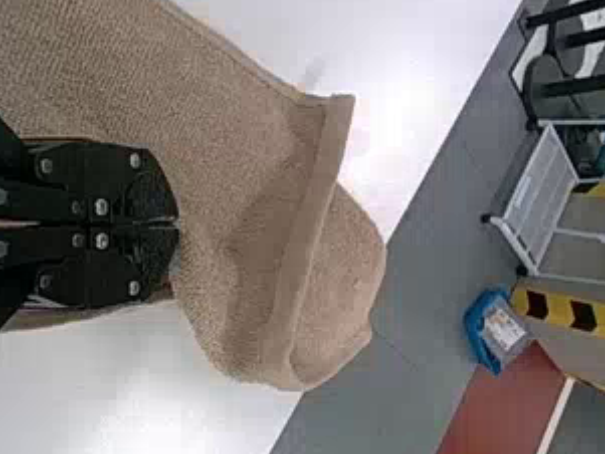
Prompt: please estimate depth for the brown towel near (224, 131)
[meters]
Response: Approximately 0.233 m.

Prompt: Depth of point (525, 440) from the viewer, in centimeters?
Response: Approximately 214.4 cm.

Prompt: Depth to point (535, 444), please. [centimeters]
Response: Approximately 220.1 cm.

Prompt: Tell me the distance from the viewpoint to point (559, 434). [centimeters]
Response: Approximately 235.8 cm.

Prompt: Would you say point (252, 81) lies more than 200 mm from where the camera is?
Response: Yes.

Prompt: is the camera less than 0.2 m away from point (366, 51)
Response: No.

